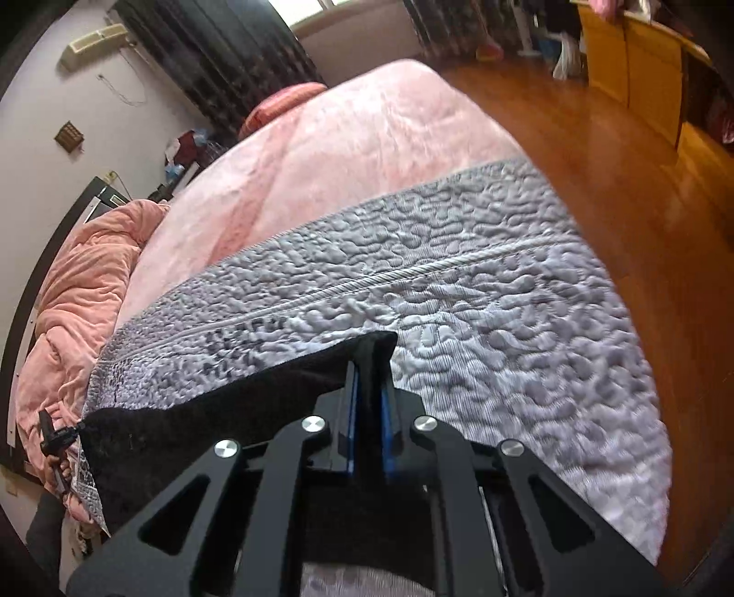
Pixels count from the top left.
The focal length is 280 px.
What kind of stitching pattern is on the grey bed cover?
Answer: wavy, squiggly quilting
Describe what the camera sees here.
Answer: A gripper is holding a black cloth over a bed with pink and grey bedding, in a bedroom with a wooden floor and dark curtains.
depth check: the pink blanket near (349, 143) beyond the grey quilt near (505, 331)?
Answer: Yes
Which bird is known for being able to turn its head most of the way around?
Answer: the owl
